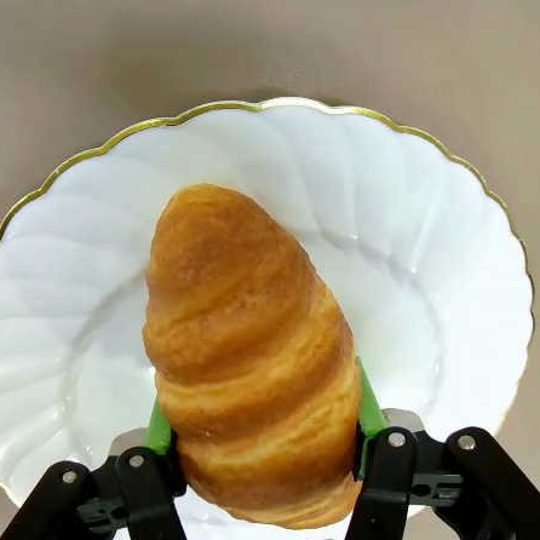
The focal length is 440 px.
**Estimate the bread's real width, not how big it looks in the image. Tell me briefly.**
5.7cm wide.

